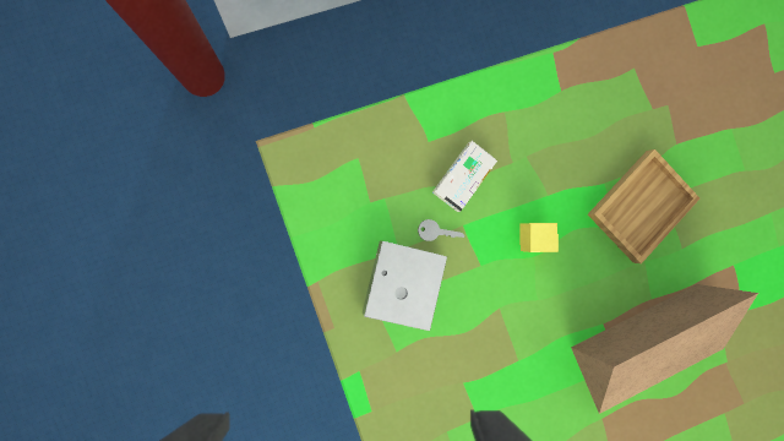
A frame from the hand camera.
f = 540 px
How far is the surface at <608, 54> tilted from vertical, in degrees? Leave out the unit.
90
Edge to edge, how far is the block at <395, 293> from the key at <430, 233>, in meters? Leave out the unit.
0.009
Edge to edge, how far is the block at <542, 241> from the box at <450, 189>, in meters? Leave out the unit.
0.053
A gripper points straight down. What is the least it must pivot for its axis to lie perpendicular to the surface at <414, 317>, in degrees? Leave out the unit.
0
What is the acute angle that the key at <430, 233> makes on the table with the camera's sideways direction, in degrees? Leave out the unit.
19
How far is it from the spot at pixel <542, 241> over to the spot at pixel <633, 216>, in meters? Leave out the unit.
0.104
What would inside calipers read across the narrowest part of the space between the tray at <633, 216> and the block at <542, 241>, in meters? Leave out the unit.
0.042
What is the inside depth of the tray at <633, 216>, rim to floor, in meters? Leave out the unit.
0.008
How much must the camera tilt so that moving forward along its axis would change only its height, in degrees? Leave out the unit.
8
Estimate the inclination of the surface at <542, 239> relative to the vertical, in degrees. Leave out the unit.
90
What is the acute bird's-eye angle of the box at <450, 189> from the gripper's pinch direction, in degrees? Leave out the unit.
53
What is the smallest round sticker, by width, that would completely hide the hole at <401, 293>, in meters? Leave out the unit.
0.011
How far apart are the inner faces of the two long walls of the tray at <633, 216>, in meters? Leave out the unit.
0.055
